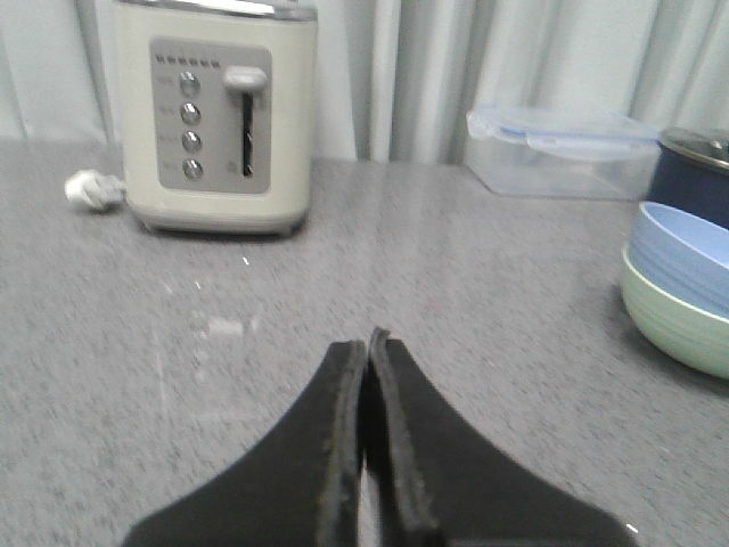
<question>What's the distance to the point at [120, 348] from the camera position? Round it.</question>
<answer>about 33cm</answer>
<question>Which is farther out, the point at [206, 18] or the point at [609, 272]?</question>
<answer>the point at [609, 272]</answer>
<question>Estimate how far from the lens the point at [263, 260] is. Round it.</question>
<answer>about 44cm</answer>
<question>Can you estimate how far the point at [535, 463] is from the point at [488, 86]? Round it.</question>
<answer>about 54cm</answer>
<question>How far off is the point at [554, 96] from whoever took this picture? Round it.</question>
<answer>about 74cm</answer>
